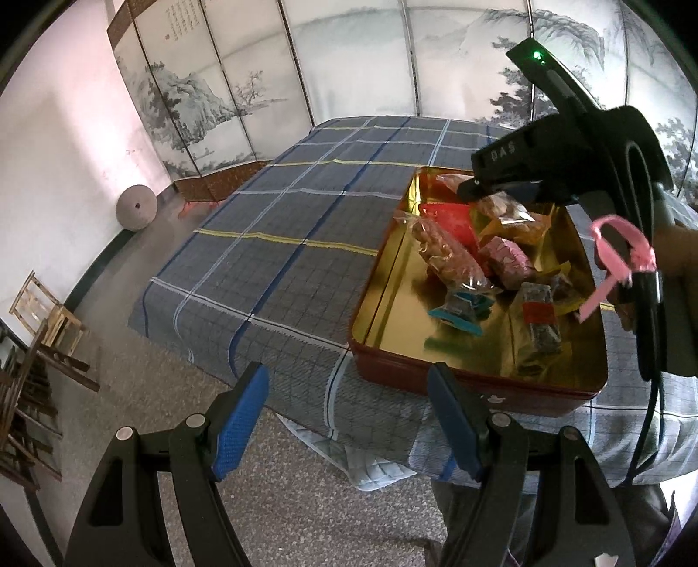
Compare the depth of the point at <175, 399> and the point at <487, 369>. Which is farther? The point at <175, 399>
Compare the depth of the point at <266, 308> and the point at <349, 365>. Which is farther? The point at <266, 308>
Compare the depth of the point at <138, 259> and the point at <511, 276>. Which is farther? The point at <138, 259>
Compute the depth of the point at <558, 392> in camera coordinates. 111 millimeters
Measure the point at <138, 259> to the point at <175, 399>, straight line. 1508 millimeters
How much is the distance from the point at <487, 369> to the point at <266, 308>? 200 millimeters
